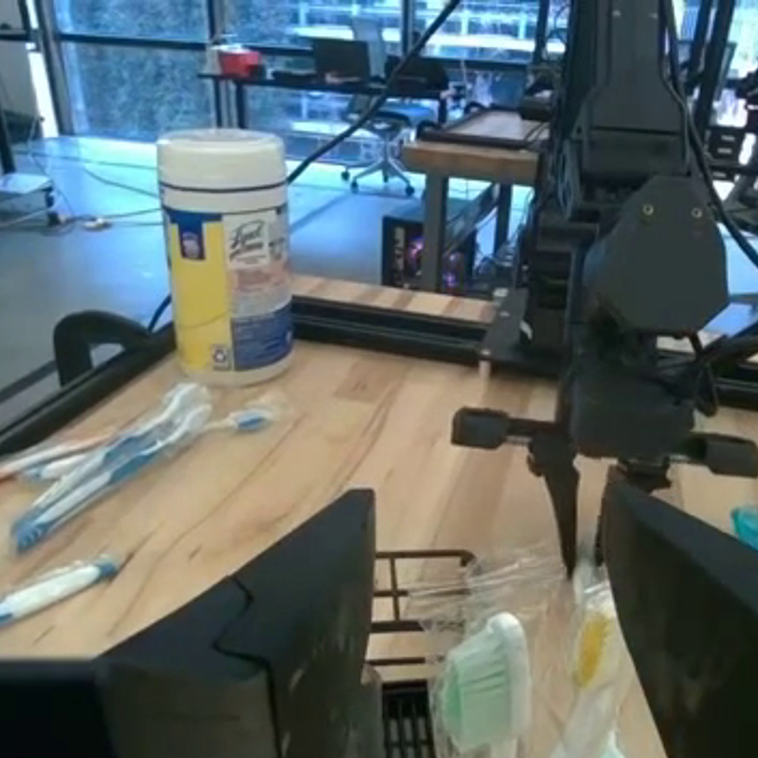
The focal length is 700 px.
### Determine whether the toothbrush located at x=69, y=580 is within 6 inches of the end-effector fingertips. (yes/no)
No

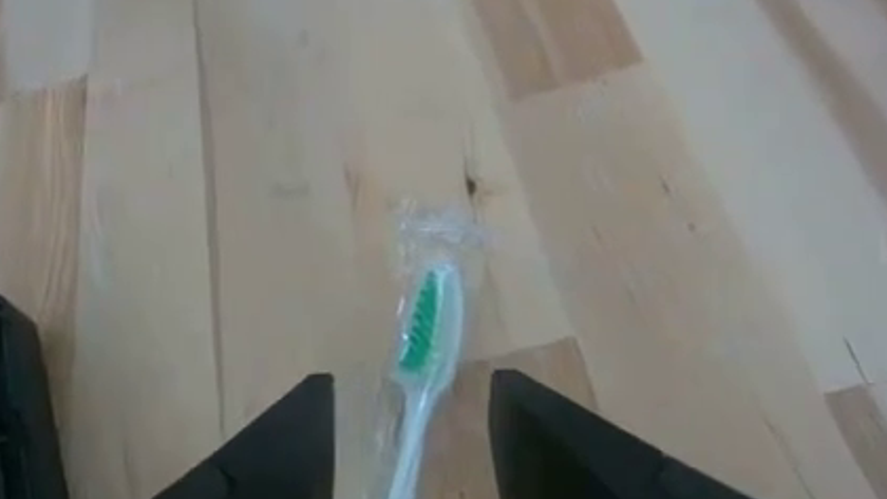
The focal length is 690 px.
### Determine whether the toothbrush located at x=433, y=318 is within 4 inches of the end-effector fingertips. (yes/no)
Yes

